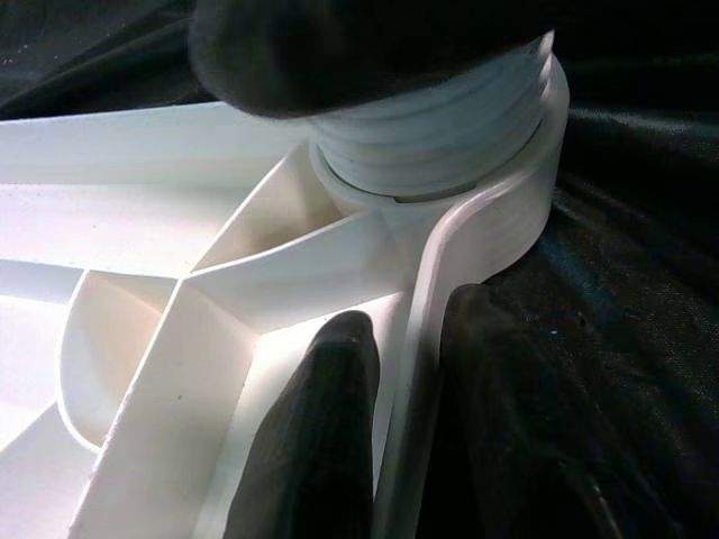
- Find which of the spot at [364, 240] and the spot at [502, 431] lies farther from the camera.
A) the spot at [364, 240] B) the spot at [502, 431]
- A) the spot at [364, 240]
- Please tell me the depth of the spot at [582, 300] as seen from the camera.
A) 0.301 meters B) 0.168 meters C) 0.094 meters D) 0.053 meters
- C) 0.094 meters
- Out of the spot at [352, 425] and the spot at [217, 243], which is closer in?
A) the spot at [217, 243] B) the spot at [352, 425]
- B) the spot at [352, 425]
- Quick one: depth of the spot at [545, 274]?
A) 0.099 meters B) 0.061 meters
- A) 0.099 meters
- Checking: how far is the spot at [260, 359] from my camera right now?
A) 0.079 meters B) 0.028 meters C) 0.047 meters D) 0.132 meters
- D) 0.132 meters
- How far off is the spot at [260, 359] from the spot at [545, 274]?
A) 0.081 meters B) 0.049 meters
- A) 0.081 meters
